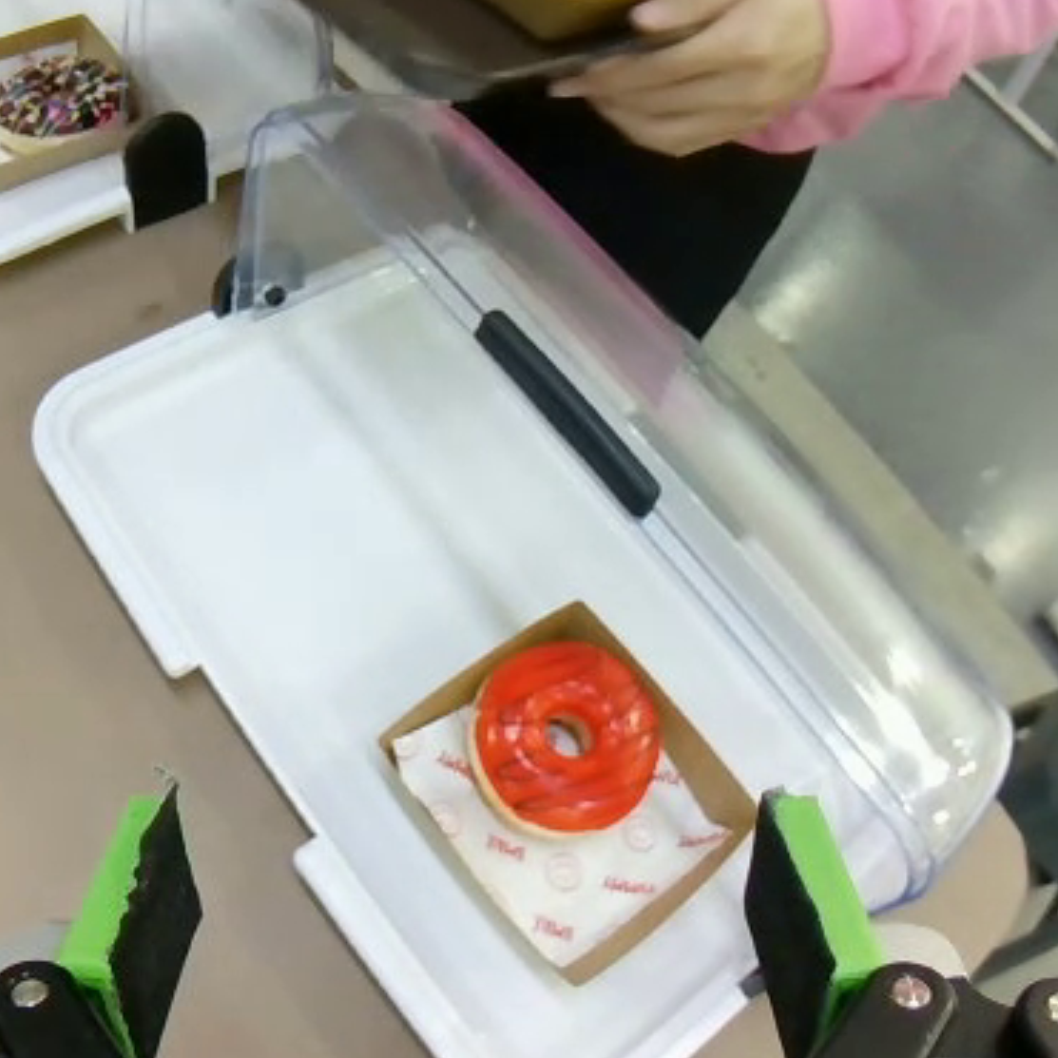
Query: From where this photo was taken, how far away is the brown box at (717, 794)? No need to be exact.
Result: ~48 cm.
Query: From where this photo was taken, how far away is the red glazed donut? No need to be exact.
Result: ~48 cm.
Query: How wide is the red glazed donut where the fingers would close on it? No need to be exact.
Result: ~9 cm.
